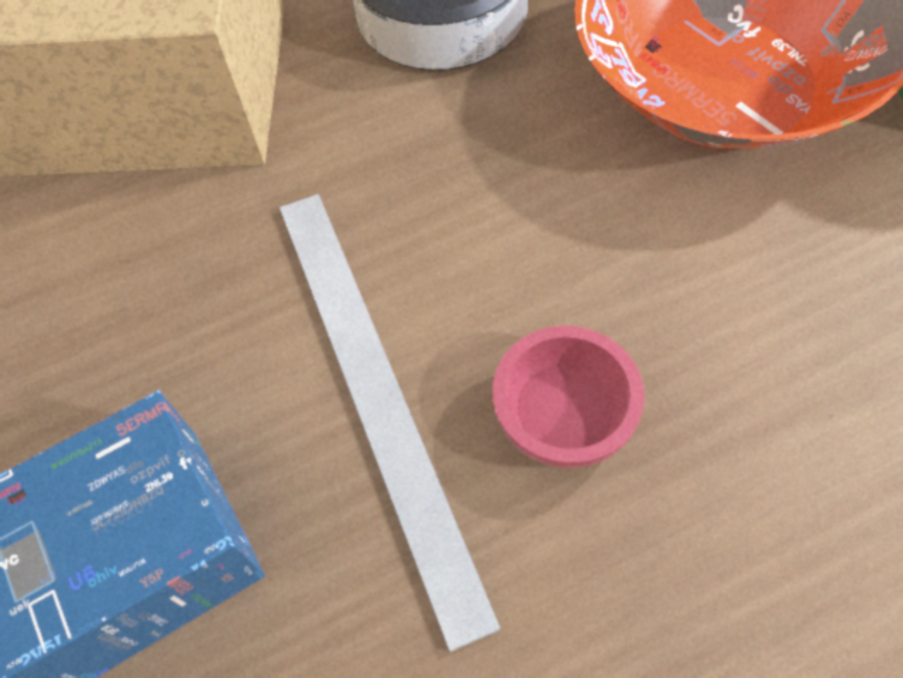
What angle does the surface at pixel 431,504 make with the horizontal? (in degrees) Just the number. 0
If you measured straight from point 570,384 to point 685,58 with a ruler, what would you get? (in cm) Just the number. 17.7
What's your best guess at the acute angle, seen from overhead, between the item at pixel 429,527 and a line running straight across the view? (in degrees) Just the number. 68
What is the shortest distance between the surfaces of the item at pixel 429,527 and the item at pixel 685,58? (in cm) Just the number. 12.6
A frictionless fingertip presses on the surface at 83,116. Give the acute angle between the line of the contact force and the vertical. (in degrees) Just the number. 90
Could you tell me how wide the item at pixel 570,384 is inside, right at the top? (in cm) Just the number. 4.3
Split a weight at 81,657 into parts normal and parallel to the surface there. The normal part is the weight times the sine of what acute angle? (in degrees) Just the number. 0
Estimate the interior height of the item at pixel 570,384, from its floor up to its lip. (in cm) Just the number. 1.4
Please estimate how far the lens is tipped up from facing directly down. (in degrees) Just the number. 29
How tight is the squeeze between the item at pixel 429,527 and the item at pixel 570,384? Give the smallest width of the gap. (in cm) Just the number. 2.8
